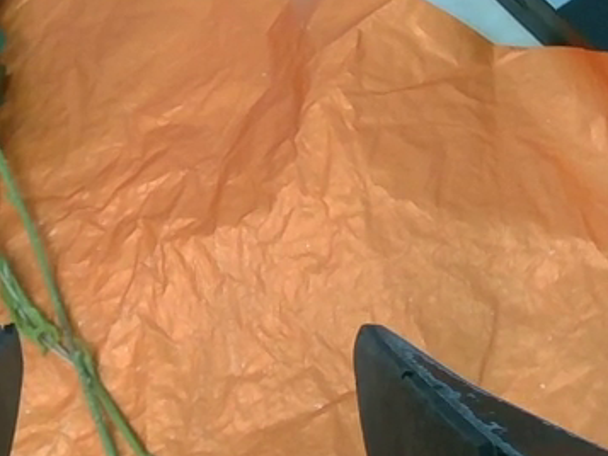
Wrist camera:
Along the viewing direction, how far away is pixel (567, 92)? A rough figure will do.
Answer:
Around 36 cm.
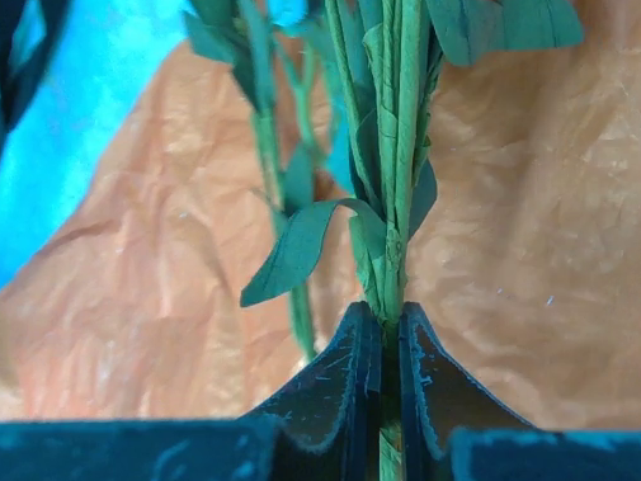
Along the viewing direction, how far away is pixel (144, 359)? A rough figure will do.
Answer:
Around 26 cm.
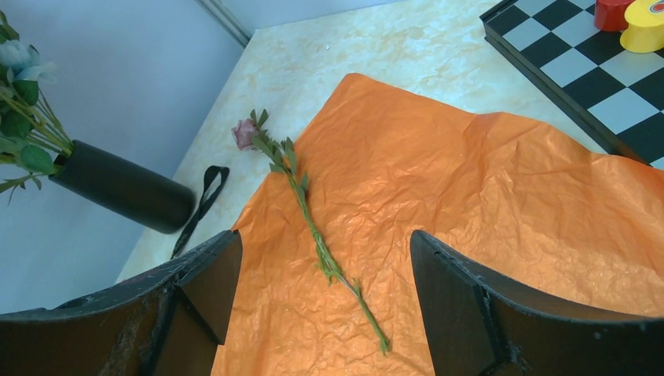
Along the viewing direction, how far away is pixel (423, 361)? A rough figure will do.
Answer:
Around 33 cm.
